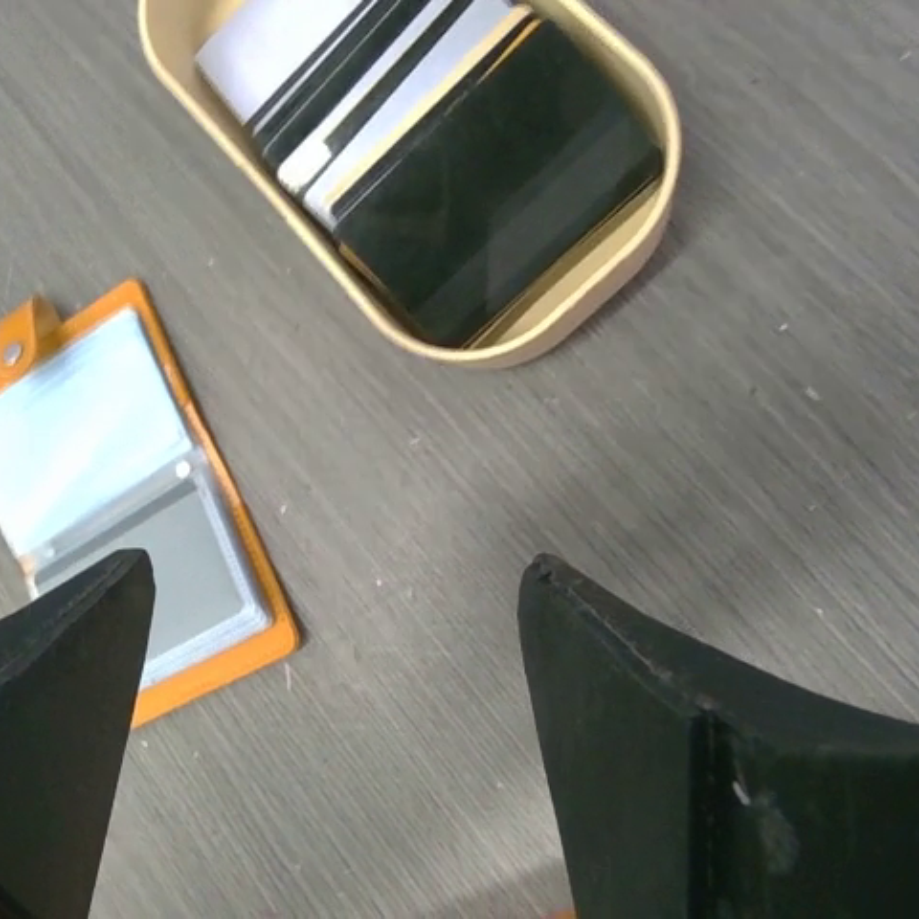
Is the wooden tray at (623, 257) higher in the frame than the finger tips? Yes.
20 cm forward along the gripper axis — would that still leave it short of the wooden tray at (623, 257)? No.
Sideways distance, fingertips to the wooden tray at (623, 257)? Right: 0.078 m.
